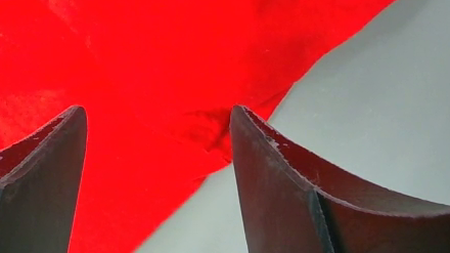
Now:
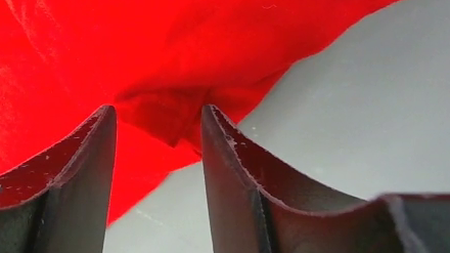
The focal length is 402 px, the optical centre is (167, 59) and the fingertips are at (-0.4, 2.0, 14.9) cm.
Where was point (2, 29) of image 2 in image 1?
[89, 75]
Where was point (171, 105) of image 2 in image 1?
[204, 122]
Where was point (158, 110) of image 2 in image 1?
[197, 126]
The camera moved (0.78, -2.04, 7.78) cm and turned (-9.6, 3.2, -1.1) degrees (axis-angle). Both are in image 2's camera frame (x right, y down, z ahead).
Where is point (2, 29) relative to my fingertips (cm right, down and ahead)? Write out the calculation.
Match in image 1: (89, 75)
Lens distortion: small
Corrected for the turn = (89, 75) rotated by (9.6, -3.2, 1.1) degrees = (65, 5)
Parallax in x = 65 - 2 = 63 px
Pixels from centre = 65 - 167 = -102 px
Depth = (focal length * move right - pixels from centre * move ahead) / parallax = (402 * 0.78 - (-102) * 7.78) / 63 = (313.56 - (-793.56)) / 63 = 1107.12 / 63 = 17.6 cm
Right of the camera = (x - centre x) * depth / focal length = (2 - 167) * 17.6 / 402 = -7.2 cm
Down from the camera = (y - centre y) * depth / focal length = (29 - 59) * 17.6 / 402 = -1.3 cm
From the fingertips = (right, down, depth) - fingertips = (-7.2, -1.3, 17.6) - (-0.4, 2.0, 14.9) = (-6.8, -3.3, 2.7) cm
Between the fingers? no
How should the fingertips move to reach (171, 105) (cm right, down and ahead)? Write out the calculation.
Match in image 1: (204, 122)
Lens distortion: small
Corrected for the turn = (204, 122) rotated by (9.6, -3.2, 1.1) degrees = (181, 54)
Parallax in y = 54 - 105 = -51 px
Pixels from centre = 54 - 59 = -5 px
Depth = (focal length * move down - pixels from centre * move ahead) / parallax = (402 * (-2.04) - (-5) * 7.78) / (-51) = (-820.08 - (-38.9)) / (-51) = -781.18 / (-51) = 15.3 cm
Right of the camera = (x - centre x) * depth / focal length = (171 - 167) * 15.3 / 402 = 0.2 cm
Down from the camera = (y - centre y) * depth / focal length = (105 - 59) * 15.3 / 402 = 1.8 cm
From the fingertips = (right, down, depth) - fingertips = (0.2, 1.8, 15.3) - (-0.4, 2.0, 14.9) = (0.6, -0.2, 0.4) cm
Between the fingers? yes
